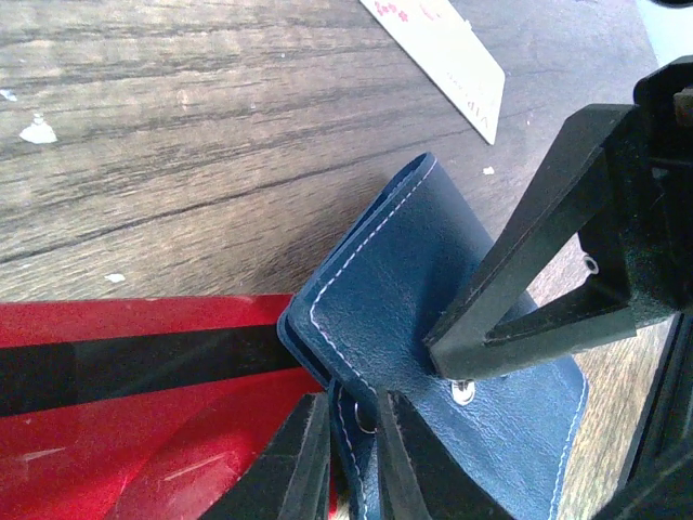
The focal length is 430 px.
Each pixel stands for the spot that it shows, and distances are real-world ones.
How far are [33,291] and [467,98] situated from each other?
0.569 feet

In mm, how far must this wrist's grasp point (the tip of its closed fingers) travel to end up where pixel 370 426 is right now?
5

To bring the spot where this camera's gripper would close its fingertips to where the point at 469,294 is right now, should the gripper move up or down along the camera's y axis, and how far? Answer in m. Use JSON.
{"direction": "up", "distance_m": 0.027}

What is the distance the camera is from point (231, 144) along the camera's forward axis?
10.5 cm

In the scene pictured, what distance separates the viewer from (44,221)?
3.02 inches

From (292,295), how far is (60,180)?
54 millimetres

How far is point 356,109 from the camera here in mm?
138

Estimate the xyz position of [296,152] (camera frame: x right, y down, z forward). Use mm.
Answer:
(-15, -31, 118)

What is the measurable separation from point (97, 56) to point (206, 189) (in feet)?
0.114

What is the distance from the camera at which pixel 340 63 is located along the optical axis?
0.138m

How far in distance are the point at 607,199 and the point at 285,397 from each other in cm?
9.2

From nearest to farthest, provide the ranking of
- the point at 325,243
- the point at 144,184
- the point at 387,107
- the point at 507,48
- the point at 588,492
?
the point at 144,184, the point at 325,243, the point at 387,107, the point at 588,492, the point at 507,48

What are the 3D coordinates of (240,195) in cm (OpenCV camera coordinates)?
(-2.7, -1.7, 10.4)

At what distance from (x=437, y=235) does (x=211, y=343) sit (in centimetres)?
6.7

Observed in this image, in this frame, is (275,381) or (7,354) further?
(275,381)

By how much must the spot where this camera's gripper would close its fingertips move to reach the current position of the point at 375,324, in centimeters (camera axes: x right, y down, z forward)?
(0.5, -2.0, 0.5)

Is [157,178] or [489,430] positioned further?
[489,430]

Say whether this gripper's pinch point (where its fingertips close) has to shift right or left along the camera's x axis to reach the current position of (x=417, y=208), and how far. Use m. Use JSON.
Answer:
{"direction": "right", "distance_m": 0.018}

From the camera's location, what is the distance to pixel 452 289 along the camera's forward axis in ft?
0.389

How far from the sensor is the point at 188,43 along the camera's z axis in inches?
4.09

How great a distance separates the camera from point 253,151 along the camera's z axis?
4.29 inches

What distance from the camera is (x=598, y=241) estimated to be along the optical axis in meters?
0.119

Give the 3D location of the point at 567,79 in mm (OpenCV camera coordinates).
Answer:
(144, -122, 279)

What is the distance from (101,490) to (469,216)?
0.115 meters

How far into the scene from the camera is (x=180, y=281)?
90 mm

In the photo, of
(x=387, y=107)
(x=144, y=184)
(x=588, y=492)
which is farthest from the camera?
(x=588, y=492)

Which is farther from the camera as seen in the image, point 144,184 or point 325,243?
point 325,243
